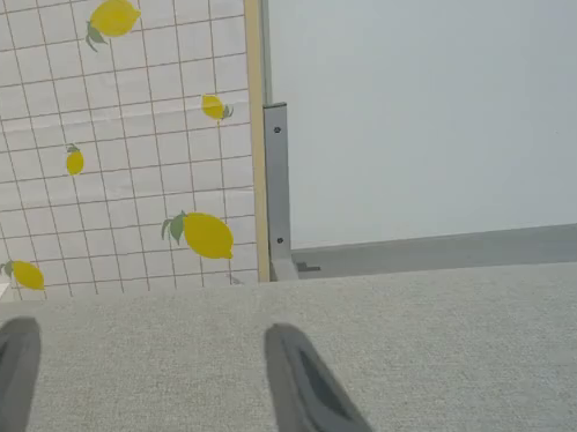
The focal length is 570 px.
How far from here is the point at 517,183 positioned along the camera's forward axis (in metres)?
1.224

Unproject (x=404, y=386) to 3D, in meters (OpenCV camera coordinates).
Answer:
(0.065, 0.099, 0.347)

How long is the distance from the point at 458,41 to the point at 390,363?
0.867 metres

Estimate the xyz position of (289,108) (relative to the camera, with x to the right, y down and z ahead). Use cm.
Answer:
(-0.1, -19.5, 111.6)

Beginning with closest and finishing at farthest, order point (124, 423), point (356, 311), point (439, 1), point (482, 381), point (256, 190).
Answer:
point (124, 423)
point (482, 381)
point (356, 311)
point (256, 190)
point (439, 1)

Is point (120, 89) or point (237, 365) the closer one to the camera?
point (237, 365)

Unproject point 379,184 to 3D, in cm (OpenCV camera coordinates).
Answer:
(16.7, -5.6, 119.1)

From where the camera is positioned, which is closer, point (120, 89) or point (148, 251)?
point (120, 89)

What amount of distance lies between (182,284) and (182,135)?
0.262 metres

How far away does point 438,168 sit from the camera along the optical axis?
1194mm

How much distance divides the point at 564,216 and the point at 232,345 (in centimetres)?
103.4

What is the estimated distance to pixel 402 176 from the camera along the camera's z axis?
1192 mm

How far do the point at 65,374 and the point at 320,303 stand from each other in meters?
0.199

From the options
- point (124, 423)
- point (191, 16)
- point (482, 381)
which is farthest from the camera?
point (191, 16)

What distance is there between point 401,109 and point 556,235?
0.409 metres

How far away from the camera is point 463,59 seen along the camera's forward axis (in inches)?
44.43

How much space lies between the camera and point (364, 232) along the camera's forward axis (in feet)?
4.016

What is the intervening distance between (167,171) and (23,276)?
336 millimetres

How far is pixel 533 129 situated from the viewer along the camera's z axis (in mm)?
1191

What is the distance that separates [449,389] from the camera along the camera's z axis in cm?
34.5

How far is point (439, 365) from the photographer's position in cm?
36.7

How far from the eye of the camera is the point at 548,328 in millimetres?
410

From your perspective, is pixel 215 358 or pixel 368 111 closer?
pixel 215 358
